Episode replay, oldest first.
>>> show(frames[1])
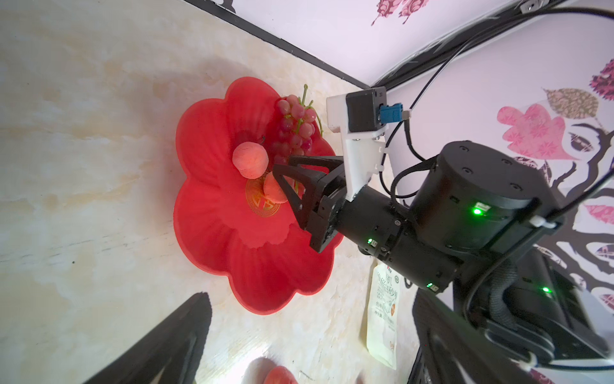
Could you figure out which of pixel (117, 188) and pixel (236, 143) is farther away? pixel (236, 143)
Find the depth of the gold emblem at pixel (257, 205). approximately 0.284 m
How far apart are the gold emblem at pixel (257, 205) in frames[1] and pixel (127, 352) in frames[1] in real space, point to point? approximately 0.221 m
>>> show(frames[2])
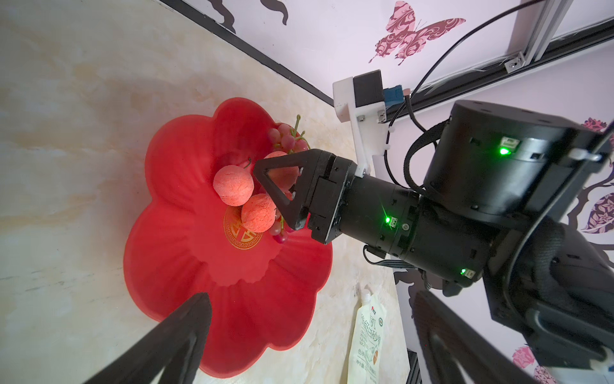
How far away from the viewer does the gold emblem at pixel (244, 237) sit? approximately 0.262 m
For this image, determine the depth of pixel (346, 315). approximately 0.414 m
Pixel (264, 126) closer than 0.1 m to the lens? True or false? false
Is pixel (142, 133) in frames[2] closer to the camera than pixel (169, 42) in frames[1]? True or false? true
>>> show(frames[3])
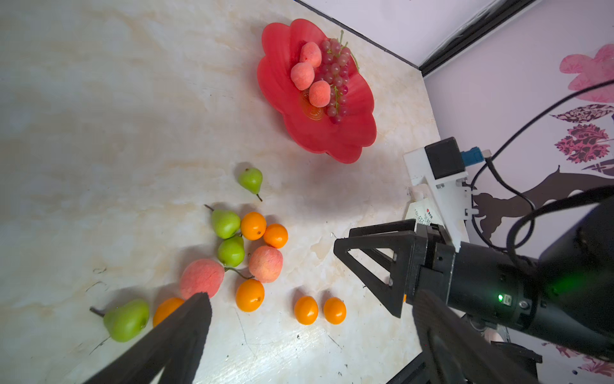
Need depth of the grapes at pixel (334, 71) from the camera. approximately 0.404 m
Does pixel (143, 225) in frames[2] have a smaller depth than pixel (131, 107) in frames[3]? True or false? true
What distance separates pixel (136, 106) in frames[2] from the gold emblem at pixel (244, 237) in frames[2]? approximately 0.164 m
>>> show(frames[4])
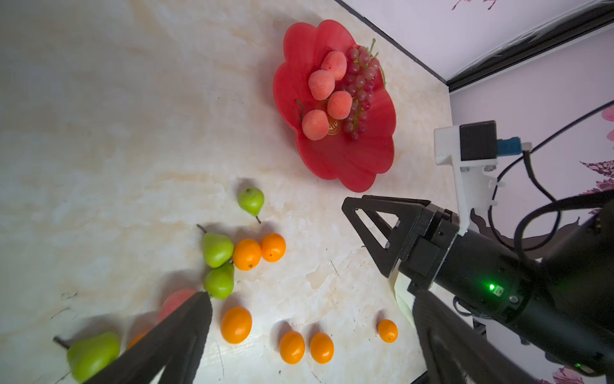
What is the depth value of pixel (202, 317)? approximately 0.093 m
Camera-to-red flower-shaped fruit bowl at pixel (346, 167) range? approximately 0.364 m
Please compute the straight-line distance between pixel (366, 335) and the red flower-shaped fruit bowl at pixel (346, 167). approximately 0.273 m
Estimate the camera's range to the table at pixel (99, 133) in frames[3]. approximately 0.227 m
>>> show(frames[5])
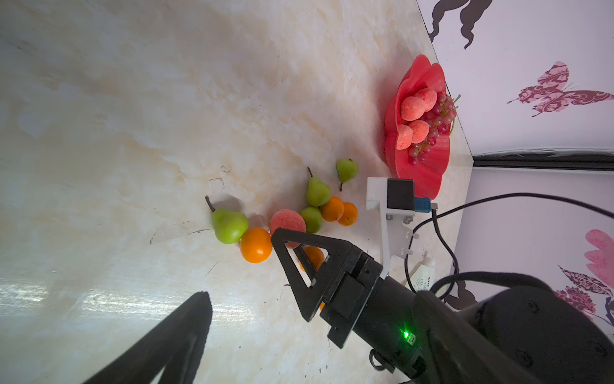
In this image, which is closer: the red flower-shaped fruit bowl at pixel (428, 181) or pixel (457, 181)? the red flower-shaped fruit bowl at pixel (428, 181)
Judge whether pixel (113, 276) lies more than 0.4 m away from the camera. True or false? false
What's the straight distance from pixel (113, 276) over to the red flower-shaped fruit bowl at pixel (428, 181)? approximately 0.505 m
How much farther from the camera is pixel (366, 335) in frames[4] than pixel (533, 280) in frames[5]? 0.238 m
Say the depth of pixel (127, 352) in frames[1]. approximately 0.064 m
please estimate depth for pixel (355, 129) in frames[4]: approximately 0.389 m
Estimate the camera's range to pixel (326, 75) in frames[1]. approximately 0.498 m
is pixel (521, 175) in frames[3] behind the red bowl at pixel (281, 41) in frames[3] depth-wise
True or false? true
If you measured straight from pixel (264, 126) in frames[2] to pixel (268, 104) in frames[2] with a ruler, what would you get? approximately 0.096 m
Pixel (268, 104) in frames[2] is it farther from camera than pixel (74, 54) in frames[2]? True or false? true
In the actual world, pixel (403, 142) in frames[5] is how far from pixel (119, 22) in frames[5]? approximately 0.371 m
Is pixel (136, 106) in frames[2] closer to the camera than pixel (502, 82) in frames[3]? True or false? true
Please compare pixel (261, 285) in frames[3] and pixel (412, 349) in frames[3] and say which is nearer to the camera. pixel (261, 285) in frames[3]
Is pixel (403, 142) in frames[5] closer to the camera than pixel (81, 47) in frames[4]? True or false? false
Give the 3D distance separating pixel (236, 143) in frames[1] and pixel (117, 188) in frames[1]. approximately 0.125 m
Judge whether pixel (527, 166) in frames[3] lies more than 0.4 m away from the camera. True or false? true
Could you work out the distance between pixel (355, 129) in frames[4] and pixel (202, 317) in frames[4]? approximately 0.354 m
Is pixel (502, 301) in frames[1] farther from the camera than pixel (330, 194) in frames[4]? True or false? false
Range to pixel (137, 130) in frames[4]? approximately 0.220 m
